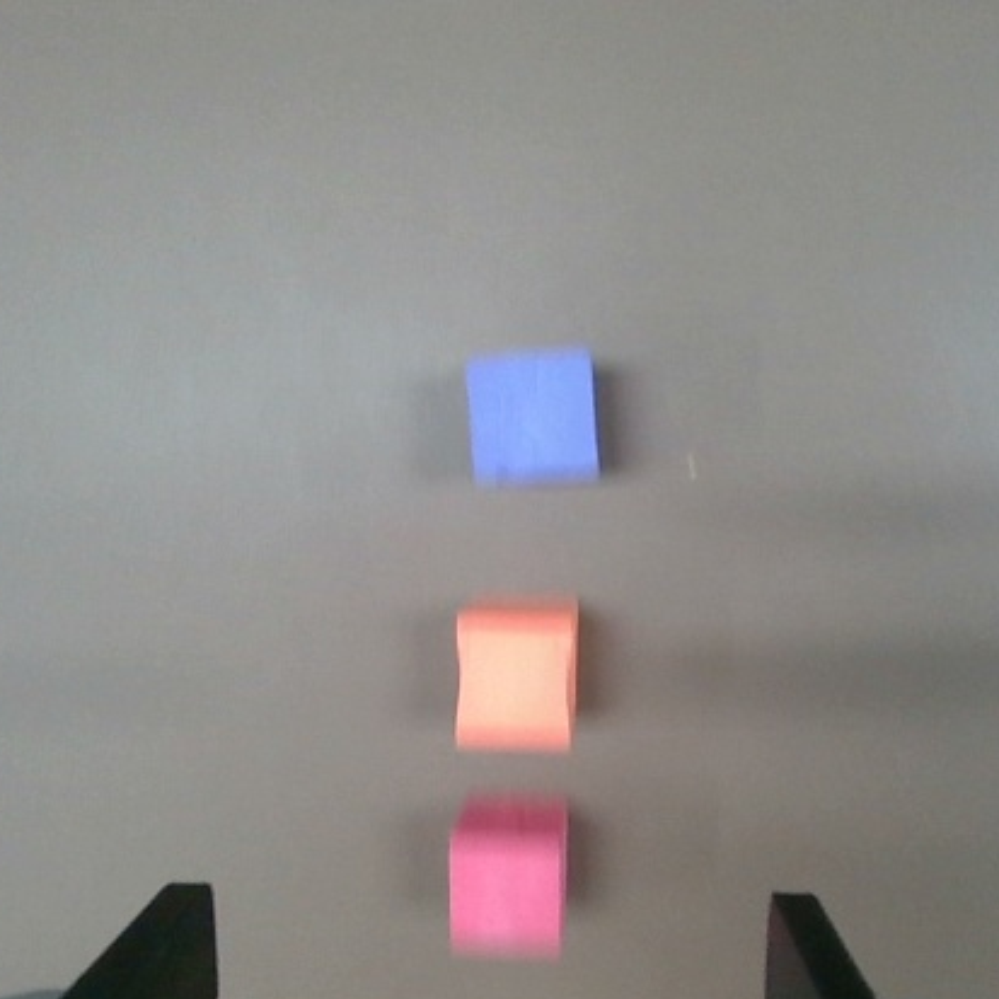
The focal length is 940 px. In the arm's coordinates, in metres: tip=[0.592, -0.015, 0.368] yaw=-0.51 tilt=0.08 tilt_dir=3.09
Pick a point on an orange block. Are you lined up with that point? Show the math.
Orange block: pixel (514, 642)
Going straight down, the gripper lands at: (576, 630)
Gap right in the picture: about -0.035 m
Gap up in the picture: about -0.008 m
Picture right, in the arm's axes = (cos(yaw), sin(yaw)) = (cos(-0.51), sin(-0.51)) = (0.873, -0.488)
Picture up, in the arm's axes = (-sin(yaw), cos(yaw)) = (0.488, 0.873)
Move = gap right * picture right + gap up * picture up = -0.035 * (0.873, -0.488) + (-0.008) * (0.488, 0.873) = (-0.034, 0.010) m
Target = tip + move = (0.592, -0.015) + (-0.034, 0.010) = (0.558, -0.005) m
Length of the move = sqrt((-0.034)^2 + 0.010^2) = 0.035 m
Lined up (within 0.02 m)? 0.035 >= 0.02, so no
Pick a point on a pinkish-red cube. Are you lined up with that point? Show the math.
Pinkish-red cube: pixel (509, 835)
Going straight down, the gripper lands at: (576, 630)
Gap right in the picture: about -0.038 m
Gap up in the picture: about -0.110 m
Picture right, in the arm's axes = (cos(yaw), sin(yaw)) = (cos(-0.51), sin(-0.51)) = (0.873, -0.488)
Picture up, in the arm's axes = (-sin(yaw), cos(yaw)) = (0.488, 0.873)
Move = gap right * picture right + gap up * picture up = -0.038 * (0.873, -0.488) + (-0.110) * (0.488, 0.873) = (-0.087, -0.077) m
Target = tip + move = (0.592, -0.015) + (-0.087, -0.077) = (0.505, -0.092) m
Length of the move = sqrt((-0.087)^2 + (-0.077)^2) = 0.116 m
Lined up (within 0.02 m)? 0.116 >= 0.02, so no
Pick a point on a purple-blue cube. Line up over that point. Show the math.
Purple-blue cube: pixel (530, 397)
Going straight down, the gripper lands at: (576, 630)
Gap right in the picture: about -0.019 m
Gap up in the picture: about 0.120 m
Picture right, in the arm's axes = (cos(yaw), sin(yaw)) = (cos(-0.51), sin(-0.51)) = (0.873, -0.488)
Picture up, in the arm's axes = (-sin(yaw), cos(yaw)) = (0.488, 0.873)
Move = gap right * picture right + gap up * picture up = -0.019 * (0.873, -0.488) + 0.120 * (0.488, 0.873) = (0.042, 0.114) m
Target = tip + move = (0.592, -0.015) + (0.042, 0.114) = (0.634, 0.099) m
Length of the move = sqrt(0.042^2 + 0.114^2) = 0.121 m
Already lined up (within 0.02 m)? 0.121 >= 0.02, so no
